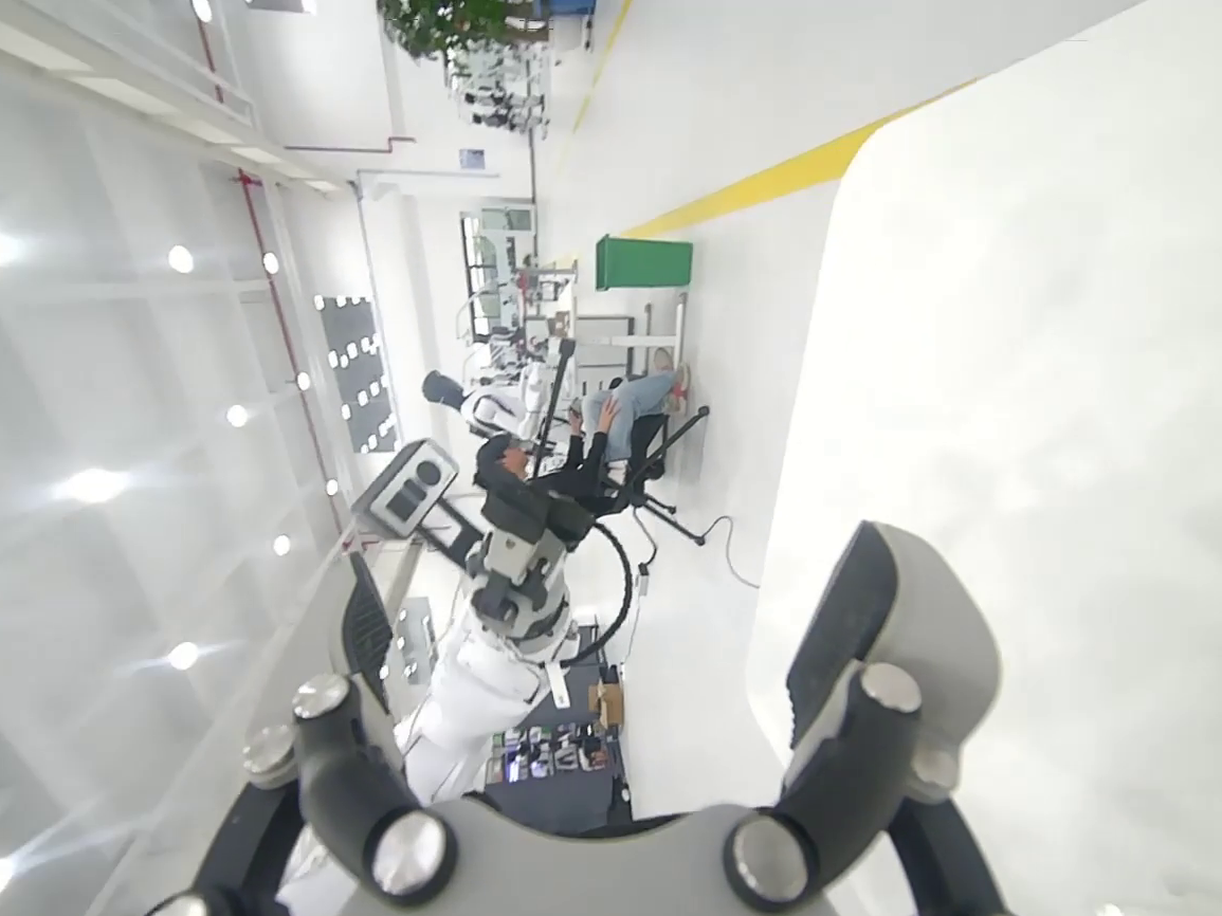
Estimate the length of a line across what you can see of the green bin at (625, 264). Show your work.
Actual size ≈ 48.6 cm
Edge pixels: (596, 263), (691, 263)
Apparent size = 691 − 596 = 95 px
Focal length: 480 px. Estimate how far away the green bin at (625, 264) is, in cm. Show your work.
Depth = focal length × actual size / apparent size = 480 × 48.6 / 95 = 245.6 cm
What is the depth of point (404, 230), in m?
6.014
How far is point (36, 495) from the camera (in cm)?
315.9
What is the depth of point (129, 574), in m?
3.733
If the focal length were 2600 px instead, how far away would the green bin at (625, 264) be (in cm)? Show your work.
Depth = focal length × actual size / apparent size = 2600 × 48.6 / 95 = 1330.1 cm
